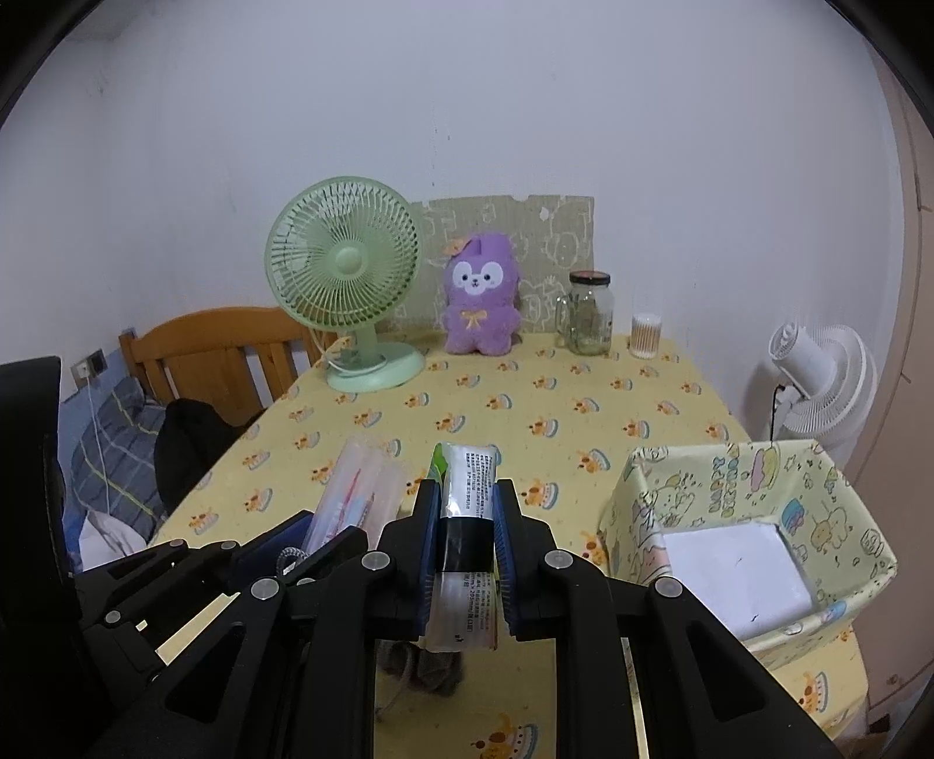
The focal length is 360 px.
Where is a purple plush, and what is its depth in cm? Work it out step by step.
Position in the image: (481, 278)
Opposite edges: (446, 294), (515, 294)
Size in pixels = 515 − 446 = 69 px
Physical size ≈ 12.0 cm
Distance from the camera = focal length × physical size ÷ size in pixels = 360 × 12.0 ÷ 69 = 62.6 cm
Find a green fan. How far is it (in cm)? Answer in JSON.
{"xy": [342, 249], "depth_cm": 39.9}
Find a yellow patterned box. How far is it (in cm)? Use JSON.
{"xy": [695, 494], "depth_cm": 22.5}
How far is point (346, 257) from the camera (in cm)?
40.3
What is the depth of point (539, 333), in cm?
70.4
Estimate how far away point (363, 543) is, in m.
0.139
